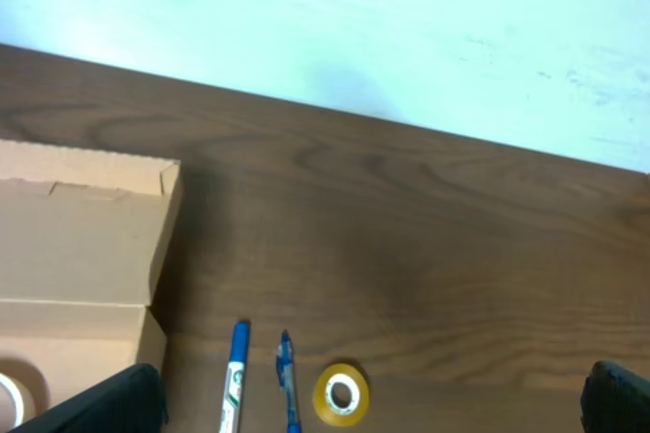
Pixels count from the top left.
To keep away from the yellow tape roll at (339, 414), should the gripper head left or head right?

Right

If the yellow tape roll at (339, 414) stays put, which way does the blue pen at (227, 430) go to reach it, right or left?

Right

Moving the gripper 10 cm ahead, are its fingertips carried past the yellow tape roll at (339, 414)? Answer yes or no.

No

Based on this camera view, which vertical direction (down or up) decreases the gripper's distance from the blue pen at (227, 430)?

Down

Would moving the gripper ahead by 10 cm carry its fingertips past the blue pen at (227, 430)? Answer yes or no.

No

